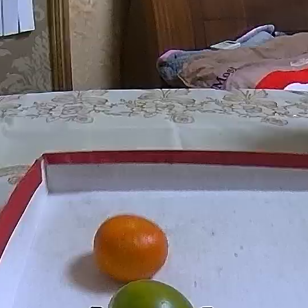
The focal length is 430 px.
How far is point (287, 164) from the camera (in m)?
0.346
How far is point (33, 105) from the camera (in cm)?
55.6
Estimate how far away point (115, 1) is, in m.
1.143
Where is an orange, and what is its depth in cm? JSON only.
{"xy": [130, 247], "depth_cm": 24.6}
